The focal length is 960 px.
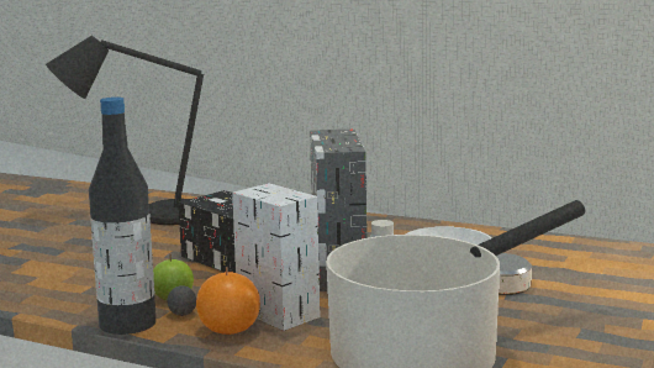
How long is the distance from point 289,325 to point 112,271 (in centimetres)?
23.6

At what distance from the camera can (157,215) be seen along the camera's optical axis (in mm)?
1690

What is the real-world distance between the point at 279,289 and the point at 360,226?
0.179 m

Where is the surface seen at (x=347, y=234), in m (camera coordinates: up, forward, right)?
(-0.070, 1.354, 0.028)

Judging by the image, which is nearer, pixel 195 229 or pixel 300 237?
pixel 300 237

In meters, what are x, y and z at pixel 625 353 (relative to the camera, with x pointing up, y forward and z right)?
(-0.198, 1.173, 0.347)

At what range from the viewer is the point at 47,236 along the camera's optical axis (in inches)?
64.44

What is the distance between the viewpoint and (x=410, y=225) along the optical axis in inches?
65.75

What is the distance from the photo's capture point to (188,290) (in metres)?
1.280

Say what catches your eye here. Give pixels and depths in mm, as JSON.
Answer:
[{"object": "pot", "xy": [422, 321], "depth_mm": 1063}, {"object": "ball", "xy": [182, 300], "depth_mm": 1270}, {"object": "box", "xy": [279, 252], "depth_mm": 1216}, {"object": "bottle", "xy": [121, 231], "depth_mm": 1198}]

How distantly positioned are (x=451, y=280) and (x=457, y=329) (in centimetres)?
16.8

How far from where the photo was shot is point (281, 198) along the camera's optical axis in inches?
48.54

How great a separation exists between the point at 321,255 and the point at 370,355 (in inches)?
11.34

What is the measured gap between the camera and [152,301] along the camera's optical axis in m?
1.252

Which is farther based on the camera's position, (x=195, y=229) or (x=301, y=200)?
(x=195, y=229)

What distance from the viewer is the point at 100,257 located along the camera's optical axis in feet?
3.981

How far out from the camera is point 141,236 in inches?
47.84
